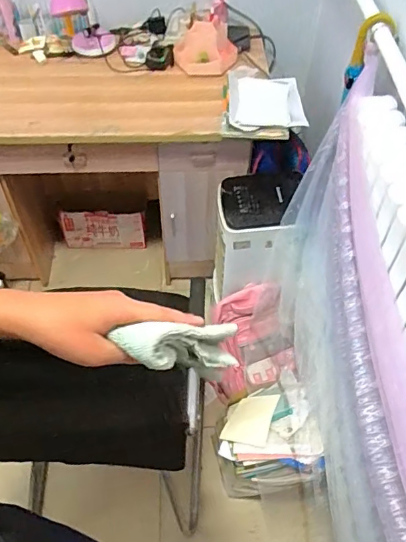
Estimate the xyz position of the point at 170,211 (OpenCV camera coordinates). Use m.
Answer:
(-0.111, -0.184, 1.622)

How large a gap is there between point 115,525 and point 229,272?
847 millimetres

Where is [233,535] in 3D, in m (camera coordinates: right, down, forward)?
(0.093, 0.796, 1.321)

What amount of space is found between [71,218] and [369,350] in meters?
1.389

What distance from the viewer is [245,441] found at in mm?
1274

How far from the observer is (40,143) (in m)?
1.368

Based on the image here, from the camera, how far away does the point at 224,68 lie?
1.561 metres

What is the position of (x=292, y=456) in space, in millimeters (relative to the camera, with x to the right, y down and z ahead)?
(244, 513, 1240)

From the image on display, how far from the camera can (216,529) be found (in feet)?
4.390

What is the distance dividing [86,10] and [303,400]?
51.35 inches

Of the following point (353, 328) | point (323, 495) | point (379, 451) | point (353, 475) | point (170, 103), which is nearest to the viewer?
point (379, 451)

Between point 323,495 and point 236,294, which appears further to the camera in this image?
point 236,294

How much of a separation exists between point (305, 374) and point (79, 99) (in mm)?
1057

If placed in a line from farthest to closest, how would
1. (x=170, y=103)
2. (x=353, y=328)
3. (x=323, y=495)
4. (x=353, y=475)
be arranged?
1. (x=170, y=103)
2. (x=323, y=495)
3. (x=353, y=475)
4. (x=353, y=328)

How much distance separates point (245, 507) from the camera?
4.473ft

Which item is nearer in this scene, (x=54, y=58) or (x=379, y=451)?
(x=379, y=451)

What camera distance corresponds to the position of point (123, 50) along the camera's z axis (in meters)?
1.643

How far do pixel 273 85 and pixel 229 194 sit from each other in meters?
0.348

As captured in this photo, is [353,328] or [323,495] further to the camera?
[323,495]

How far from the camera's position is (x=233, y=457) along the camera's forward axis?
1264 millimetres

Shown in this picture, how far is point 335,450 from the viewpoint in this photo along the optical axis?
3.720 ft

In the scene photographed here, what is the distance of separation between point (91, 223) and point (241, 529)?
50.28 inches

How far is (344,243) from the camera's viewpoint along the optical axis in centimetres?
102.5
